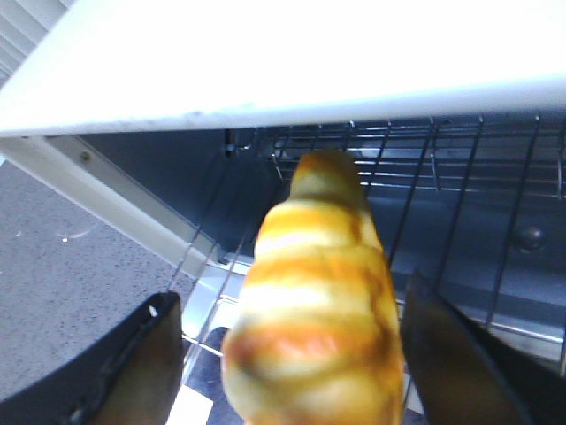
**How far is the glossy yellow-orange striped croissant-shaped bread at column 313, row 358 laterally from where the fingertips are?**
From here, 0.005 metres to the right.

**distance from camera to the glossy yellow-orange striped croissant-shaped bread?**
About 0.098 metres.

